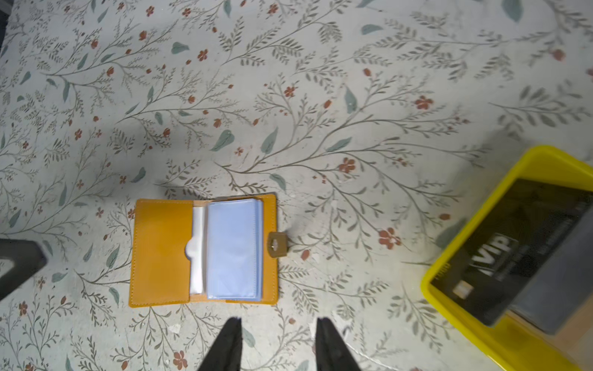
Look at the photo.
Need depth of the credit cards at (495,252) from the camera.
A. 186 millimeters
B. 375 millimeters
A
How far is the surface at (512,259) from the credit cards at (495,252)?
10 millimeters
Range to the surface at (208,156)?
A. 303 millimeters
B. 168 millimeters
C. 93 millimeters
A
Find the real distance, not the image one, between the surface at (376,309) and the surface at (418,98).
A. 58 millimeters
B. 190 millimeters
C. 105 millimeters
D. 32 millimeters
B
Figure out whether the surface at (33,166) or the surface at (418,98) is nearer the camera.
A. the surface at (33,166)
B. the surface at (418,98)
B
